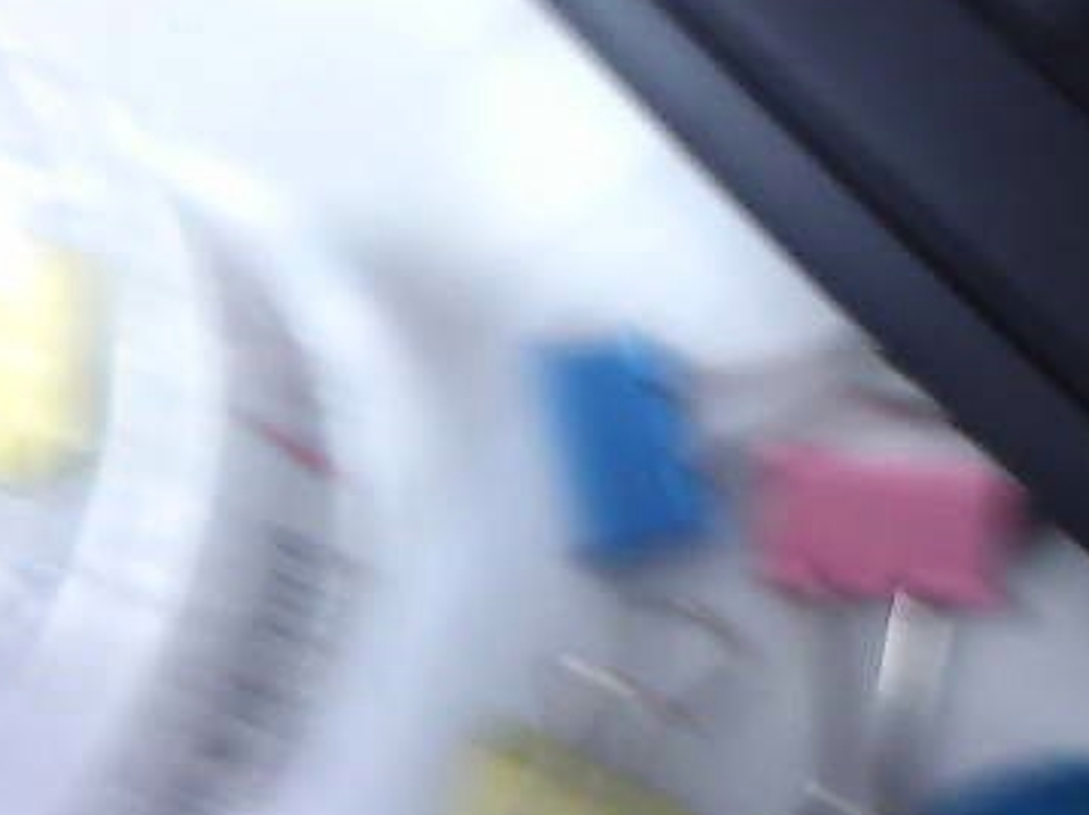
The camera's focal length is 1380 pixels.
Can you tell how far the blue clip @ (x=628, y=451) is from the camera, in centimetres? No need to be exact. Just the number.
16
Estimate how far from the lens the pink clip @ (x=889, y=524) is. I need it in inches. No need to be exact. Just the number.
6
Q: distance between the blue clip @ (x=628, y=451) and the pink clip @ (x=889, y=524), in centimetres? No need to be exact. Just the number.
3
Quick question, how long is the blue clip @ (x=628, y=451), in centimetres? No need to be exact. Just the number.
3
